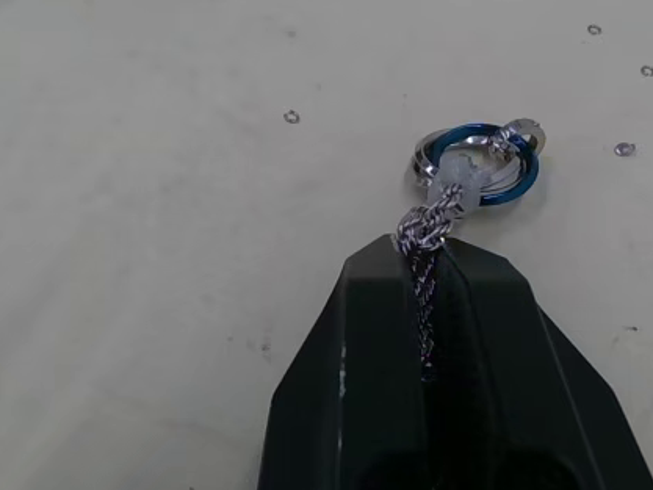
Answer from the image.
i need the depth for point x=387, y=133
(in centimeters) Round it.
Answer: Around 12 centimeters
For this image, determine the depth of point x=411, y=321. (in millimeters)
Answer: Around 70 millimeters
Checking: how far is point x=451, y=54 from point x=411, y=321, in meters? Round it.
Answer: Around 0.08 meters
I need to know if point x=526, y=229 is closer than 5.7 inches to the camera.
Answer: Yes
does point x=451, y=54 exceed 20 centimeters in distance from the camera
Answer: No
